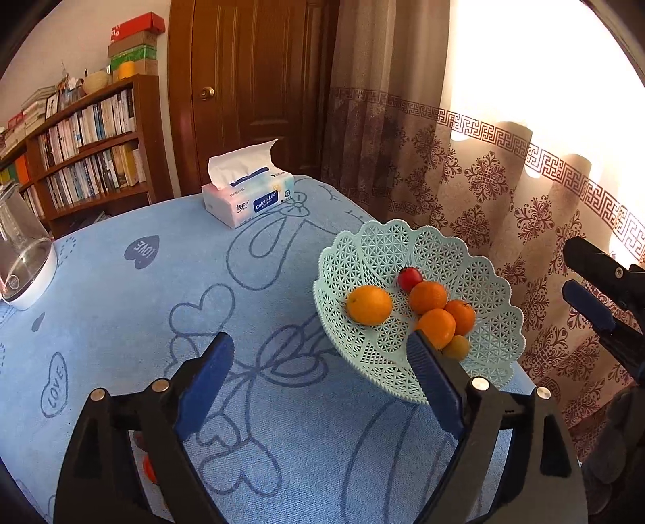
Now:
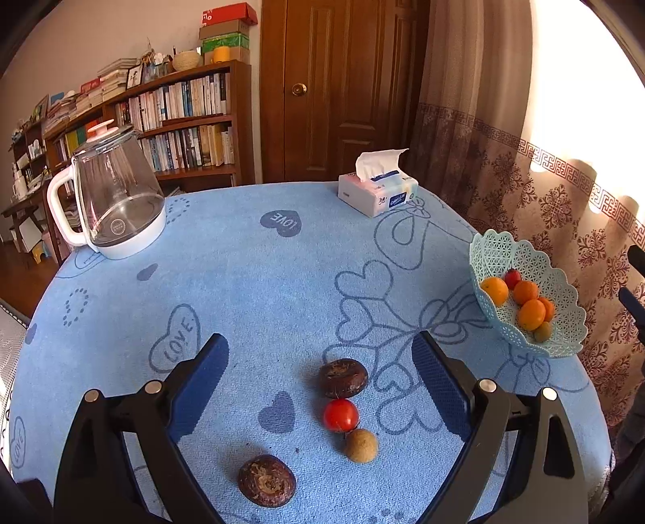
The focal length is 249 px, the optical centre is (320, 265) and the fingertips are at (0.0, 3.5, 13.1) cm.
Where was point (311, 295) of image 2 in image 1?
[144, 336]
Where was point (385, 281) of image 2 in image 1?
[223, 310]
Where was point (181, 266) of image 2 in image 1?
[58, 313]
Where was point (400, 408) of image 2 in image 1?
[225, 466]
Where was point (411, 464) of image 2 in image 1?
out of view
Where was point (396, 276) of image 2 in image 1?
[239, 301]
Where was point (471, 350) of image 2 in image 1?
[330, 391]
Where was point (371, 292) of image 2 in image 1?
[204, 326]
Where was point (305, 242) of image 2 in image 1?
[153, 273]
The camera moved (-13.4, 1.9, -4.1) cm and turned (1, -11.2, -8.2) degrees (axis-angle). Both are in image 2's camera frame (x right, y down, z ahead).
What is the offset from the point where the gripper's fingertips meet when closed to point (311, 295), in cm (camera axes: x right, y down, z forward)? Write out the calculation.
Match in image 1: (144, 336)
Lens distortion: too large to triangulate
Estimated depth ≈ 27.1 cm
Right of the camera = (x − centre x) × depth / focal length = (311 − 320) × 27.1 / 249 = -1.0 cm
Down from the camera = (y − centre y) × depth / focal length = (295 − 265) × 27.1 / 249 = 3.3 cm
From the fingertips = (right, down, depth) − fingertips = (-1.0, 3.3, 27.1) − (0.0, 3.5, 13.1) = (-1.0, -0.2, 14.0) cm
Between the fingers? no
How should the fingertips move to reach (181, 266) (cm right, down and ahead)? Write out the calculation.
Match in image 1: (58, 313)
Lens distortion: too large to triangulate
Estimated depth ≈ 29.0 cm
Right of the camera ≈ -18.2 cm
Down from the camera ≈ 0.1 cm
From the fingertips = (right, down, depth) − fingertips = (-18.2, 0.1, 29.0) − (0.0, 3.5, 13.1) = (-18.2, -3.4, 15.9) cm
Between the fingers? no
